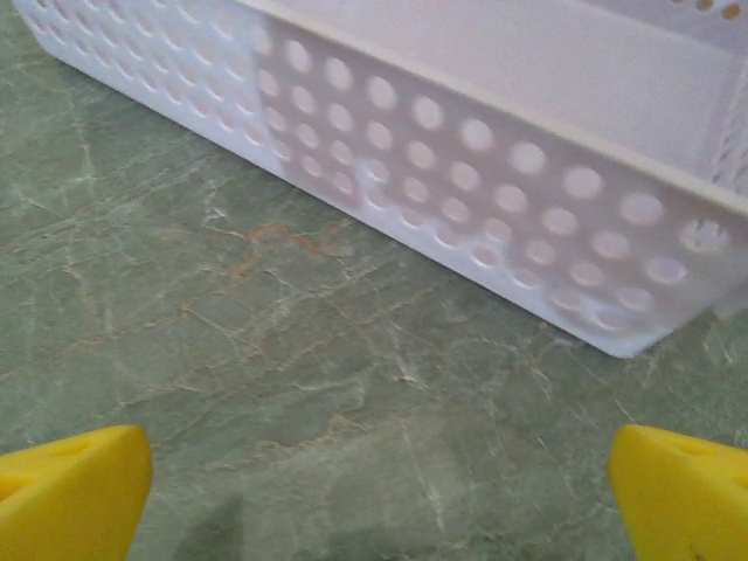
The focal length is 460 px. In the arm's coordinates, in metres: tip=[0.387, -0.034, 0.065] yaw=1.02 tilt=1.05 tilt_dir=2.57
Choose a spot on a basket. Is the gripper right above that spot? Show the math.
Basket: pixel (466, 151)
Where the gripper would land: (375, 489)
Offset right in the picture ≈ 0.024 m
Offset up in the picture ≈ 0.075 m
Picture right, in the arm's axes = (cos(yaw), sin(yaw)) = (cos(1.02), sin(1.02)) = (0.523, 0.852)
Picture up, in the arm's axes = (-sin(yaw), cos(yaw)) = (-0.852, 0.523)
Move = offset right × picture right + offset up × picture up = 0.024 × (0.523, 0.852) + 0.075 × (-0.852, 0.523) = (-0.051, 0.060) m
Goal = tip + move = (0.387, -0.034) + (-0.051, 0.060) = (0.336, 0.026) m
Distance to move = √((-0.051)² + 0.060²) = 0.079 m
Lined up (within 0.02 m)? 0.079 ≥ 0.02, so no
